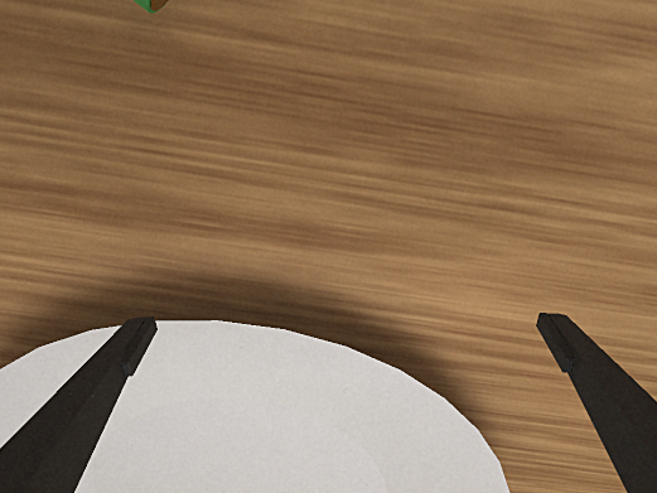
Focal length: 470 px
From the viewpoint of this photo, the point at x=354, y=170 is 14 centimetres away.
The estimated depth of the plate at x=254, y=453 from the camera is 19 centimetres.
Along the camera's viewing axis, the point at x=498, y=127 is 13 centimetres out.
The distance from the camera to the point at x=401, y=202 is 14 centimetres.
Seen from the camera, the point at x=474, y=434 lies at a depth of 16 centimetres.
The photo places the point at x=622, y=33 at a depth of 12 centimetres.
